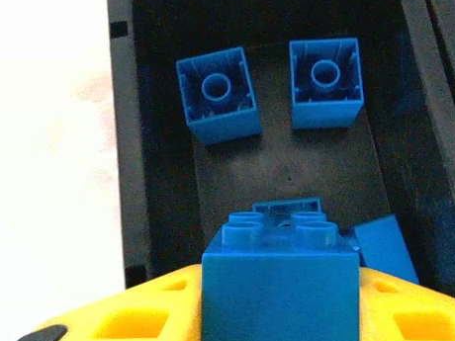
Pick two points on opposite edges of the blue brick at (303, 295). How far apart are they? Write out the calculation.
True size ≈ 3.0 cm
Opposite edges: (203, 295), (358, 295)
Size in the image = 358 - 203 = 155 px
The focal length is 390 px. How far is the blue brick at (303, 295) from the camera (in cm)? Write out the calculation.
Depth = focal length × true size / size in the image = 390 × 3.0 / 155 = 7.5 cm
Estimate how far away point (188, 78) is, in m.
0.184
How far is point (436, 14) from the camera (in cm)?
14.4
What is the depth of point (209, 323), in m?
0.074
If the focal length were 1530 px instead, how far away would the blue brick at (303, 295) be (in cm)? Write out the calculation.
Depth = focal length × true size / size in the image = 1530 × 3.0 / 155 = 29.6 cm
